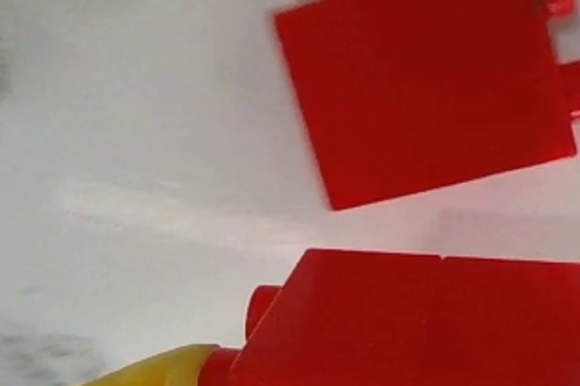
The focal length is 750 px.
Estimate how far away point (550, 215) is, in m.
0.124
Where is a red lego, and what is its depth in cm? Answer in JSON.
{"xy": [430, 84], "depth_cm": 10.7}
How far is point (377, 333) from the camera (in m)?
0.080
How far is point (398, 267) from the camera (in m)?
0.094
